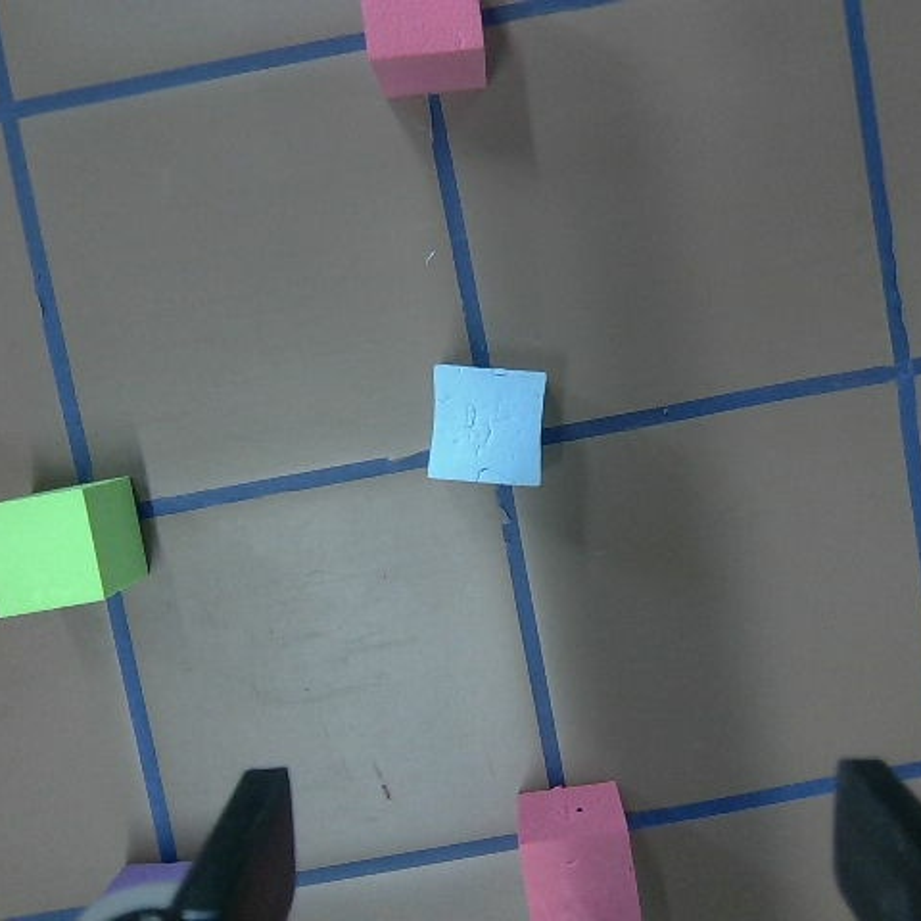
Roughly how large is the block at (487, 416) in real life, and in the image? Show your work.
True size ≈ 5.9 cm
Edges: (483, 483), (490, 370)
Size in the image = √((490 − 483)² + (483 − 370)²) = 113 px
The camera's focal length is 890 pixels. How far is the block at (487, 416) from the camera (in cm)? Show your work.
Distance from the camera = focal length × true size ÷ size in the image = 890 × 5.9 ÷ 113 = 46.5 cm
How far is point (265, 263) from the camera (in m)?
0.515
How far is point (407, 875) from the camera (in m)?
0.543
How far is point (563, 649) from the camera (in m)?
0.532
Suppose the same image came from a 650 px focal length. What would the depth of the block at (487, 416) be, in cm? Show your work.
Distance from the camera = focal length × true size ÷ size in the image = 650 × 5.9 ÷ 113 = 33.9 cm
